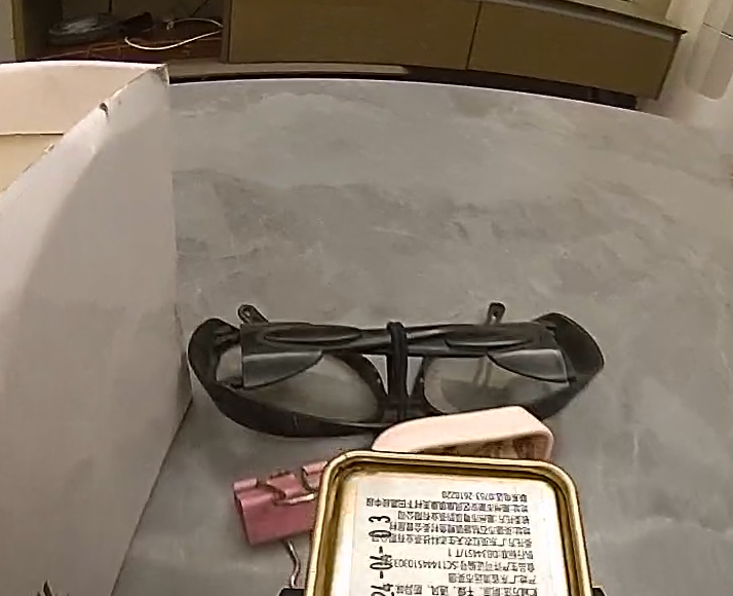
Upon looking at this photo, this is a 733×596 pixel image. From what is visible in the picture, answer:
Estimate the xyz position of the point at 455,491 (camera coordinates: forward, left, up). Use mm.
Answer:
(107, -16, -34)

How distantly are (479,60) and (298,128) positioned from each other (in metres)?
1.210

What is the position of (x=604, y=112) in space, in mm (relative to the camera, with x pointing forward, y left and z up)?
(543, -212, 181)

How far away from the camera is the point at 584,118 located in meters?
0.516

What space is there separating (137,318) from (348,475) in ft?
0.264

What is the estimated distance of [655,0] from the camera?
1.732m

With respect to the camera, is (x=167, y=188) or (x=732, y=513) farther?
(x=732, y=513)

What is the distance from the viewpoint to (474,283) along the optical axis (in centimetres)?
29.5

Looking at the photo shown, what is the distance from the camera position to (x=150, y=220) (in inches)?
6.25

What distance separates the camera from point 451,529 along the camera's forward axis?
10.0cm

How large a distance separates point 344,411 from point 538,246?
0.166 metres

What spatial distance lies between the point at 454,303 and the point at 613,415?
0.282 feet

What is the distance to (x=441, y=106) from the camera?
1.580ft

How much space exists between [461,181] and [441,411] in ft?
0.640

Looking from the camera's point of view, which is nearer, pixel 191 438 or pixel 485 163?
pixel 191 438

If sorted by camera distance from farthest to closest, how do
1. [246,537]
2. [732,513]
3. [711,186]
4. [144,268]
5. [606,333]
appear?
1. [711,186]
2. [606,333]
3. [732,513]
4. [246,537]
5. [144,268]

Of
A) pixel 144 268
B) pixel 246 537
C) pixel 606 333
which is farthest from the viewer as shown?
pixel 606 333

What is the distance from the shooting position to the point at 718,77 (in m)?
1.515

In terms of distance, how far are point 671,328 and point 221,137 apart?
0.295 m

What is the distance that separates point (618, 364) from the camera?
10.33 inches

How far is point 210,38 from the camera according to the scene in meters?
1.399

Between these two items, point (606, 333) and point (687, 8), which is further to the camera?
point (687, 8)

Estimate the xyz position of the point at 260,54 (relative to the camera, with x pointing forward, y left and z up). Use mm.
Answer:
(1383, 252, 571)
